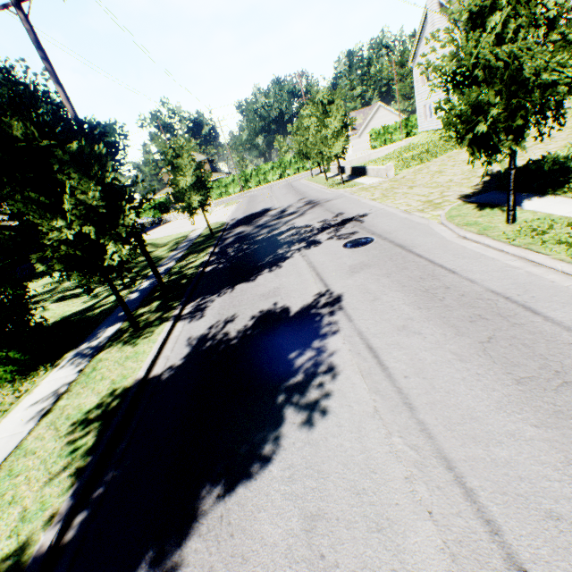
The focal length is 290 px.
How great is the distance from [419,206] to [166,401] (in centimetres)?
1150

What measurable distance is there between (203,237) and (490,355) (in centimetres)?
1902

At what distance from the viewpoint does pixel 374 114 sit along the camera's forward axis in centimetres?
5850

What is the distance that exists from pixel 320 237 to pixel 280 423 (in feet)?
29.9

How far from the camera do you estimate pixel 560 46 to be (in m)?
5.33

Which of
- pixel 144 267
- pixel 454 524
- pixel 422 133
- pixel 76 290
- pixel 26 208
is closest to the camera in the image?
pixel 454 524

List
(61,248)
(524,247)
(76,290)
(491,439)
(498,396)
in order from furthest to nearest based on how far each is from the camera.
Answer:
(76,290)
(61,248)
(524,247)
(498,396)
(491,439)

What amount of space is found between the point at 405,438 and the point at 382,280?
4377mm

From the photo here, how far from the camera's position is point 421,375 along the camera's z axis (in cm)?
427

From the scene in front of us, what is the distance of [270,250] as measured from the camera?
12.7 m

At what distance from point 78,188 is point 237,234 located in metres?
12.0

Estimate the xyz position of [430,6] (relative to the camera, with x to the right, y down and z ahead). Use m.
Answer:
(12.98, -25.12, 25.72)

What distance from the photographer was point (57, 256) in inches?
278

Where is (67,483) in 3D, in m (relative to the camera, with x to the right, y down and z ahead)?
(-3.26, 2.94, 4.27)

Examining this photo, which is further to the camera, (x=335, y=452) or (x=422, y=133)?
(x=422, y=133)

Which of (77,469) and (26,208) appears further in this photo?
(26,208)

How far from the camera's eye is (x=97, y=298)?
13.6m

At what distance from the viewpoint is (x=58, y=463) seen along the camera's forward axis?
184 inches

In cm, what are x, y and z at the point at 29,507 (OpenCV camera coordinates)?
(-367, 316, 408)

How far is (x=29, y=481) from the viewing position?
4520 millimetres

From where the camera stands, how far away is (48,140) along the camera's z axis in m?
6.62

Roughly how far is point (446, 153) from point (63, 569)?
1018 inches
